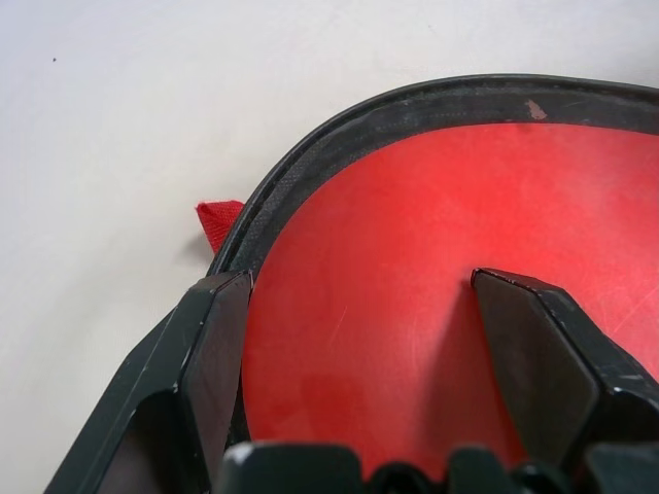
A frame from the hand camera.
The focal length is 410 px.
**Question:** Which is the far one, the point at (415, 44) or the point at (570, 154)?
a: the point at (570, 154) b: the point at (415, 44)
**Answer:** b

**Question:** Is the point at (481, 235) farther from the camera than the point at (512, 44)?
a: No b: Yes
**Answer:** a

**Question:** Check: the round red panel near (412, 206) nearer than 24 centimetres to camera?
a: Yes b: No
**Answer:** a

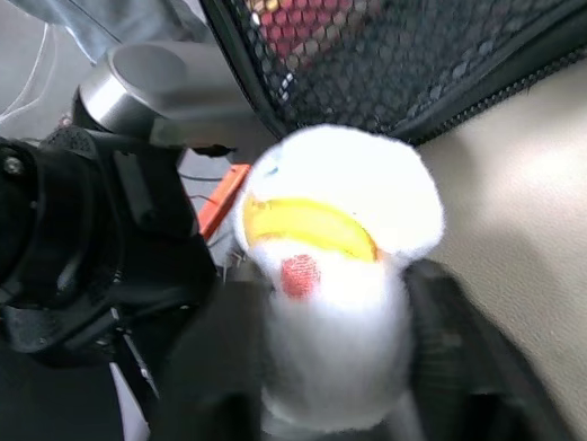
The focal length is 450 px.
**Question:** Which is the far one, the point at (424, 324) or the point at (510, 104)?
a: the point at (510, 104) b: the point at (424, 324)
**Answer:** a

**Question:** Is the point at (240, 221) farther from the camera than the point at (232, 10)?
a: No b: Yes
**Answer:** a

**Question:** Check: the white charm near (329, 261) nearer than 4 centimetres to camera?
a: Yes b: No
**Answer:** b

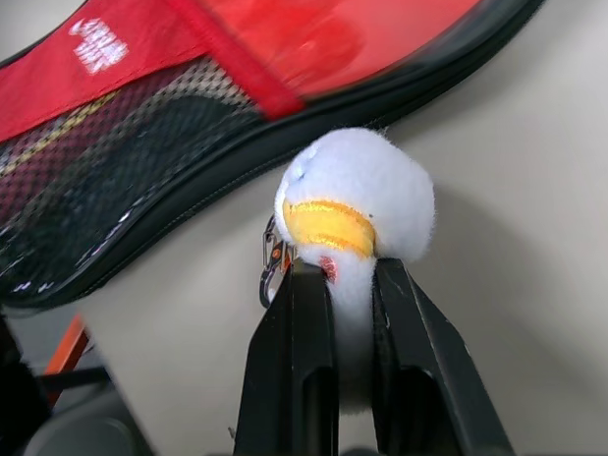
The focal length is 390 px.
**Question:** Which is the far one, the point at (525, 306) or the white fluffy charm near (356, 199)?
a: the white fluffy charm near (356, 199) b: the point at (525, 306)
**Answer:** b

**Question:** Is the point at (423, 247) farther from the camera than the point at (472, 193)?
a: Yes b: No
**Answer:** b

**Question:** Check: the point at (204, 281) nearer than 5.4 centimetres to camera?
a: No b: Yes
**Answer:** a

